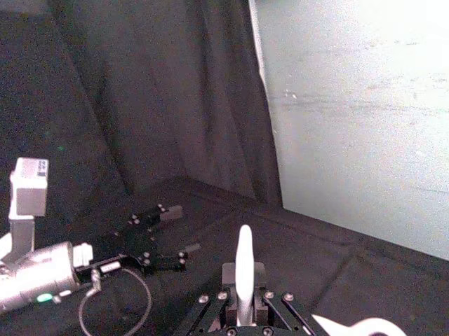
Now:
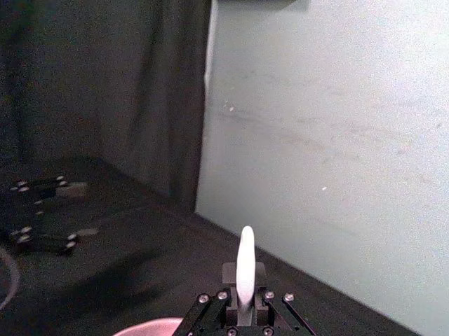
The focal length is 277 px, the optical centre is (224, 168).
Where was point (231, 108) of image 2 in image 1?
[293, 96]
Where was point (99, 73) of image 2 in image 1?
[166, 101]
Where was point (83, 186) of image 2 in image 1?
[178, 209]
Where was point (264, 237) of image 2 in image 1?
[358, 219]
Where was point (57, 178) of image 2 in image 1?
[158, 206]
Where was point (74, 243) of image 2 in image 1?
[184, 259]
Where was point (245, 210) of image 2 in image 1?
[334, 193]
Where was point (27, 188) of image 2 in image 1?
[139, 220]
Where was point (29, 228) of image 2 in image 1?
[149, 253]
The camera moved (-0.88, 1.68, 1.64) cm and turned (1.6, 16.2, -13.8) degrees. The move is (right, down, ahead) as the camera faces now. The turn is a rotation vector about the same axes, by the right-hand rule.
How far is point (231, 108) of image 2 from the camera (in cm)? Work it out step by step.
Same point in image 1: (293, 96)
Lens distortion: small
Corrected for the turn = (293, 96) rotated by (-1.6, -16.2, 13.8) degrees = (227, 115)
Shift in y = 115 − 108 = 7 px, too small to triangulate
Estimated depth ≈ 83.5 cm
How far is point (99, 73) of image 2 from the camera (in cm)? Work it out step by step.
Same point in image 1: (166, 101)
Lens distortion: small
Corrected for the turn = (166, 101) rotated by (-1.6, -16.2, 13.8) degrees = (98, 80)
Shift in y = 80 − 73 = 7 px, too small to triangulate
Estimated depth ≈ 72.4 cm
